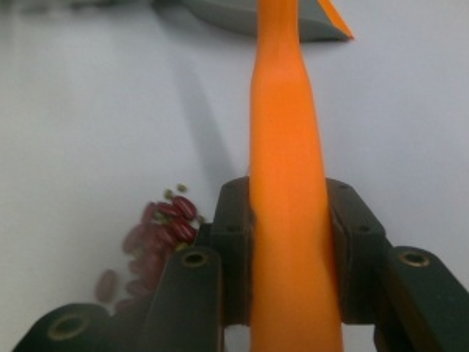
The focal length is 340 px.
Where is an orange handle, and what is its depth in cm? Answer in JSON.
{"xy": [295, 315], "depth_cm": 7.4}
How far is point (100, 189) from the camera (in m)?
0.188
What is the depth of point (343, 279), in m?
0.077
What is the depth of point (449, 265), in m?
0.172
